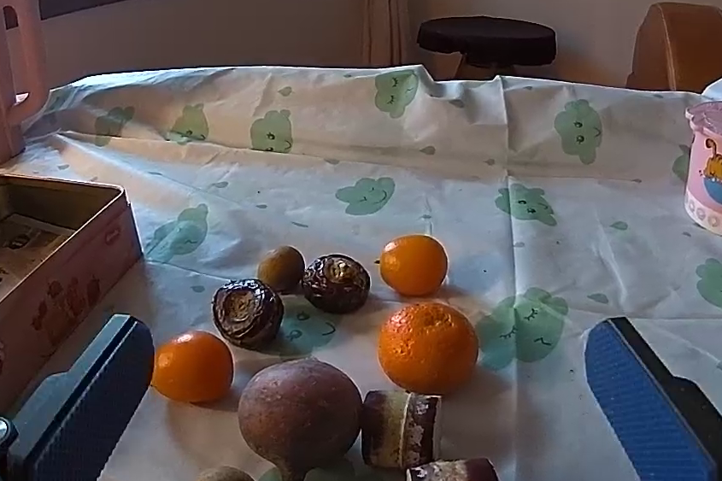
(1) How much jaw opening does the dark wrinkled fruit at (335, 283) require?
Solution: About 37 millimeters.
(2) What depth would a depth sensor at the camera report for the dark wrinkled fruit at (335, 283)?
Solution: About 281 millimeters.
